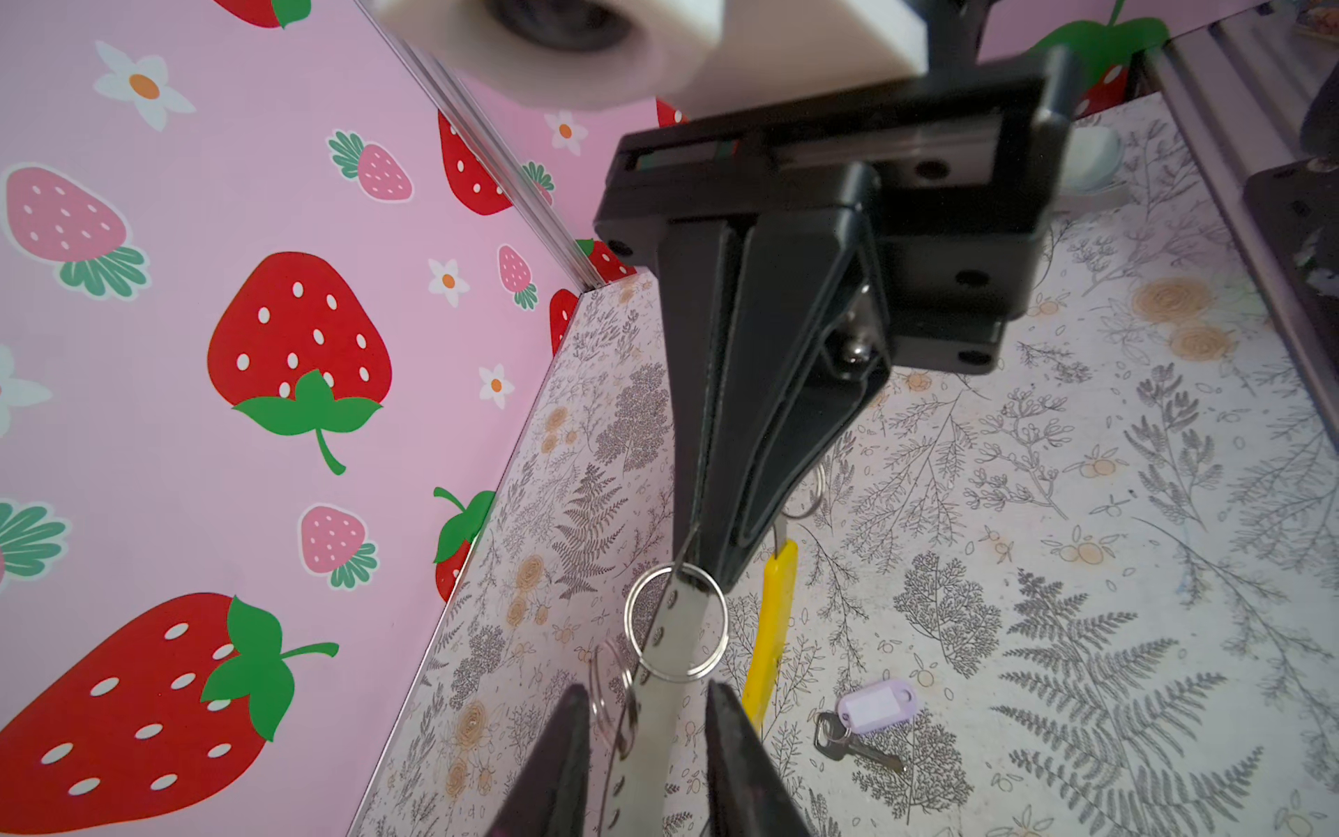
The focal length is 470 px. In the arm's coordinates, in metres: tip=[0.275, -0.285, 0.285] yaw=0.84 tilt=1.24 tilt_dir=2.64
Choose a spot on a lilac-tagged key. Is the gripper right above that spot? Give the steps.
Lilac-tagged key: at (886, 704)
Spot straight below the gripper: (909, 806)
Error right in the picture ≈ 0.003 m
Error up in the picture ≈ 0.049 m
Picture right, in the arm's axes = (cos(yaw), sin(yaw)) = (cos(0.84), sin(0.84)) = (0.667, 0.745)
Picture up, in the arm's axes = (-sin(yaw), cos(yaw)) = (-0.745, 0.667)
Move = error right · picture right + error up · picture up = 0.003 · (0.667, 0.745) + 0.049 · (-0.745, 0.667) = (-0.035, 0.035) m
New position = tip + move = (0.275, -0.285) + (-0.035, 0.035) = (0.240, -0.250) m
Length of the move = √((-0.035)² + 0.035²) = 0.049 m
Lined up (within 0.02 m)? 0.049 ≥ 0.02, so no
